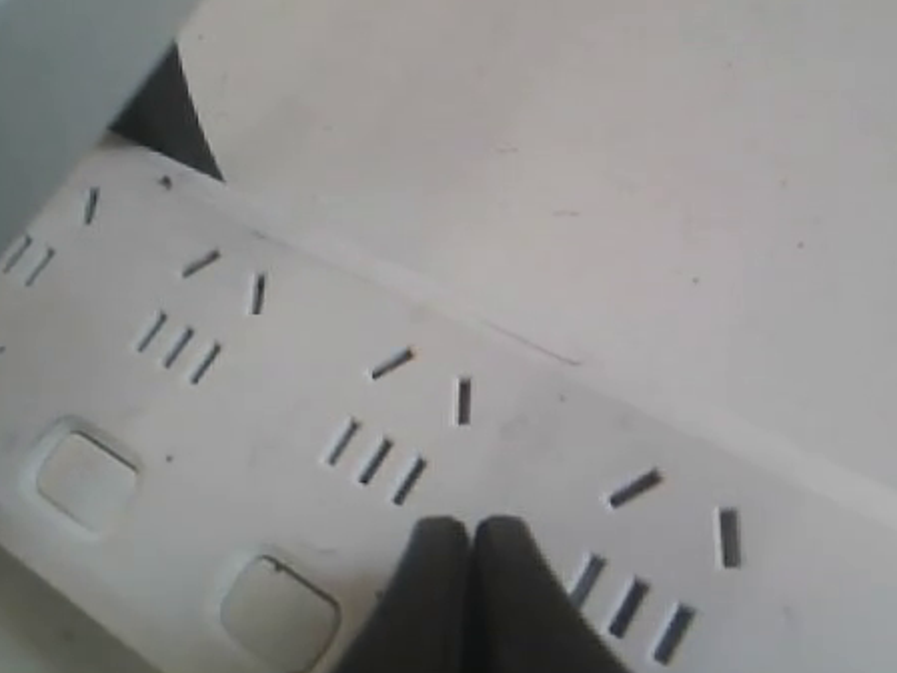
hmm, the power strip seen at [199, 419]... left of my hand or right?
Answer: Left, no doubt.
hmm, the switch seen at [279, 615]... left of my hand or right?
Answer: Left, no doubt.
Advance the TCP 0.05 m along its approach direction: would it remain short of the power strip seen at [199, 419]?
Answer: no
